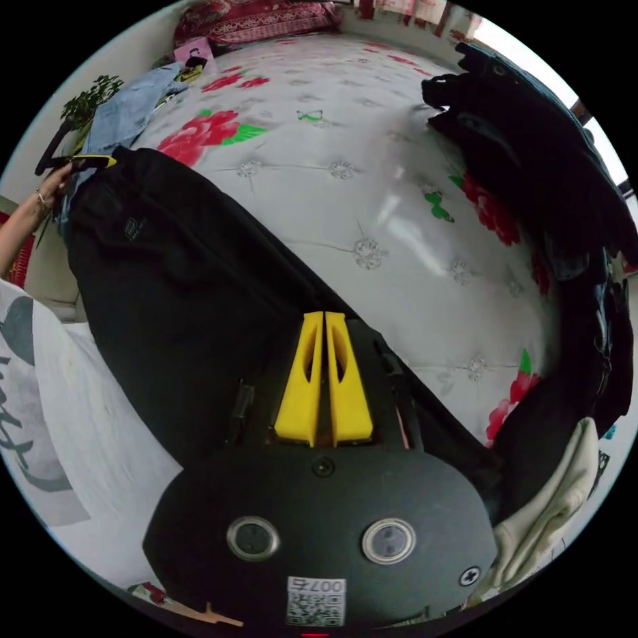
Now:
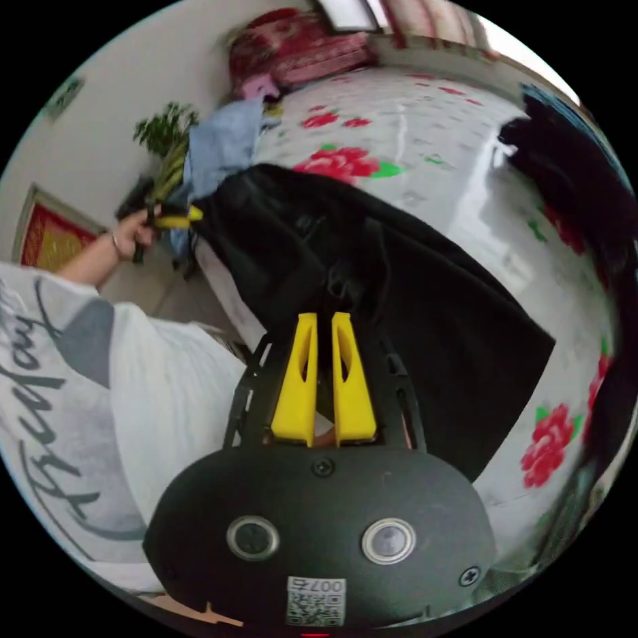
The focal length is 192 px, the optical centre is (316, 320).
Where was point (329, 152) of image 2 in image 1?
[202, 118]
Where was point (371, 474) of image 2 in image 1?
on the gripper
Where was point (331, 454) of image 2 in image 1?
on the gripper
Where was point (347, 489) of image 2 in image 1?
on the gripper
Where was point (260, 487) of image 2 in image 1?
on the gripper
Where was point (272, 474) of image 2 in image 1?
on the gripper
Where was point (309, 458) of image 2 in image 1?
on the gripper
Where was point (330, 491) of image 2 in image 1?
on the gripper
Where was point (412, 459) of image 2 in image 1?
on the gripper
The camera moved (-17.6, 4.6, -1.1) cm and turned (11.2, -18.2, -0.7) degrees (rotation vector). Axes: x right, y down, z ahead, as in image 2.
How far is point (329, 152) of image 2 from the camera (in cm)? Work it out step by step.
In image 1: (202, 118)
Lens distortion: too large to triangulate
Depth by eye ≈ 36.8 cm
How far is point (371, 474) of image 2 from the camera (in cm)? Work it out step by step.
In image 1: it moves with the camera, so can't triangulate
Depth by eye ≈ 4.2 cm
